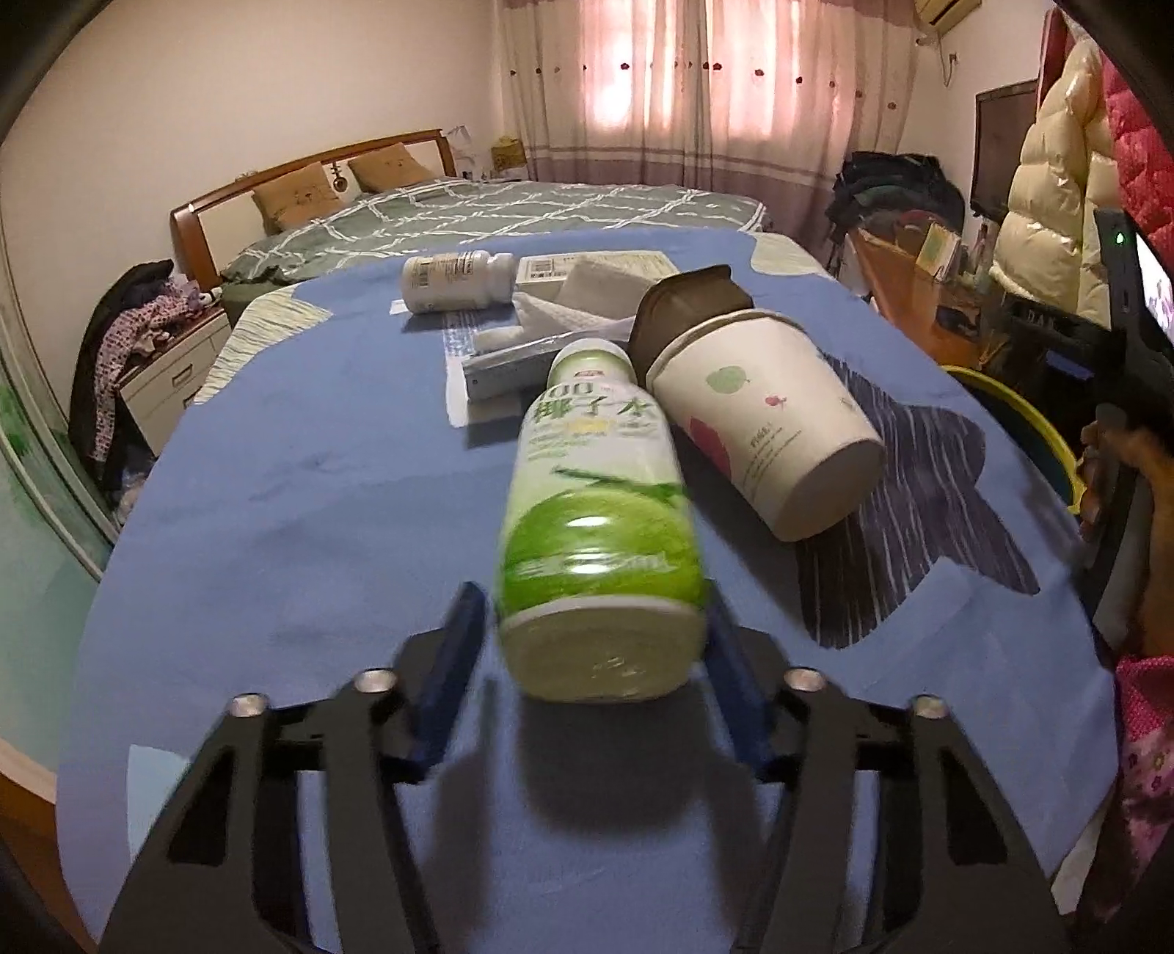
Suppose the image is mirrored so that its top and bottom trade places. Is the blue cloth at (x=312, y=518) then on the right or left side?
left
Which vertical edge of the frame is not the closest one to the blue cloth at (x=312, y=518), left or right?
right
